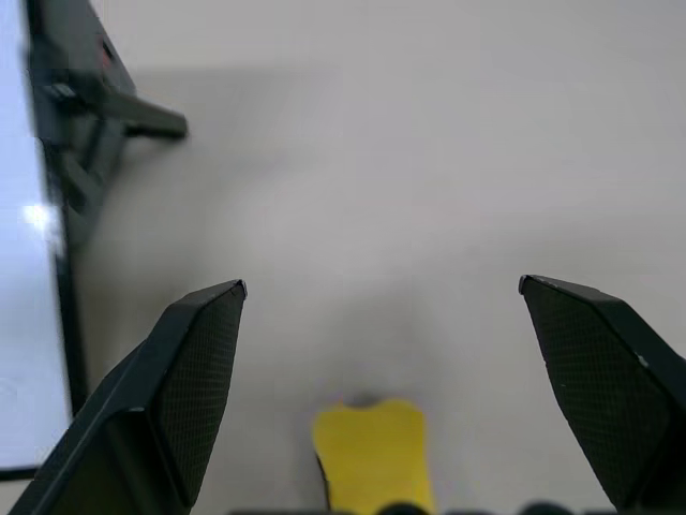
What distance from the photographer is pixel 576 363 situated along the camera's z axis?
3.17 inches

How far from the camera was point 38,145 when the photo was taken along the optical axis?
12.9 centimetres

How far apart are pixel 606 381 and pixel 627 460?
0.01 meters

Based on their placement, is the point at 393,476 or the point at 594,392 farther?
the point at 393,476

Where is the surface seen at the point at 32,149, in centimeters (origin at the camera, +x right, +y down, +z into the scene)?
(-9.5, -3.4, 13.0)

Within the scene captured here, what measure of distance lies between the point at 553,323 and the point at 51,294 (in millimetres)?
138

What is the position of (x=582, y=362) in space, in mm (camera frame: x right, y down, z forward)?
(46, 20, 78)

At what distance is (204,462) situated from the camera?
0.07 meters

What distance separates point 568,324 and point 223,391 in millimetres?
70

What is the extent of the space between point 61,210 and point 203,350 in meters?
0.09

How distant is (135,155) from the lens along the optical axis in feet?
0.68

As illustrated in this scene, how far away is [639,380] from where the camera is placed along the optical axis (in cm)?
6.3

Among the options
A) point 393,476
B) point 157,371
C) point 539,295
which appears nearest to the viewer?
point 157,371

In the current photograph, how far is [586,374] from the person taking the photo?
0.08 m

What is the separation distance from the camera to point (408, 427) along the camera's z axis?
14.4 cm

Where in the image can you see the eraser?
(370, 451)

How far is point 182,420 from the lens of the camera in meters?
0.07
